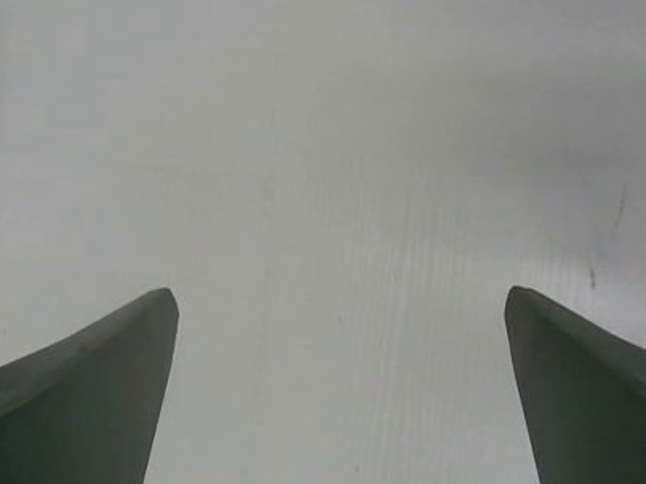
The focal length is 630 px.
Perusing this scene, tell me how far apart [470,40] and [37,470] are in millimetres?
334

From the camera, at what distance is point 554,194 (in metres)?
0.341

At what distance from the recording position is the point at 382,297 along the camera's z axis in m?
0.399

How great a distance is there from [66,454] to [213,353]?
38.5 centimetres

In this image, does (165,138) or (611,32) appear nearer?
(611,32)

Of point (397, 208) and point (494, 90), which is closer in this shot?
point (494, 90)

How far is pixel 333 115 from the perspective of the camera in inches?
16.04

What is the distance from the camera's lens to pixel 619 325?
0.329 metres

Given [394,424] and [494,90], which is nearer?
[494,90]

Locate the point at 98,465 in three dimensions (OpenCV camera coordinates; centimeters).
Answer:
(-3.8, 3.8, 10.6)

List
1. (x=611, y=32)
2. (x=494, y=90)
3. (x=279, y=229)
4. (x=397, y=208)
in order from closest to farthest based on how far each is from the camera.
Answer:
(x=611, y=32) → (x=494, y=90) → (x=397, y=208) → (x=279, y=229)

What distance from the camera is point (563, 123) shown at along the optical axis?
1.100 feet

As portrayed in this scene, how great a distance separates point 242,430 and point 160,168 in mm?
209

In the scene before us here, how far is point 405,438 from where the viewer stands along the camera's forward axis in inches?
15.68

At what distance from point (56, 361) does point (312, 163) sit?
32.8 cm

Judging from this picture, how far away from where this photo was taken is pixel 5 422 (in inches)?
3.08

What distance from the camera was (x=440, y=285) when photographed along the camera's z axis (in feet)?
1.242

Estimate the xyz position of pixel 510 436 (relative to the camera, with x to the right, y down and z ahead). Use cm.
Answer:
(11.1, 11.5, 36.3)

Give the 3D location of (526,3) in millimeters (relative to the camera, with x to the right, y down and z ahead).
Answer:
(113, -132, 340)

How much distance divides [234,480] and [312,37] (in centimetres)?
32.6

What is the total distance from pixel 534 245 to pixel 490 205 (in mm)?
34

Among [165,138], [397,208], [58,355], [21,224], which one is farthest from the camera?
[21,224]

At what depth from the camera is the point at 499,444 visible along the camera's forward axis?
0.367 m
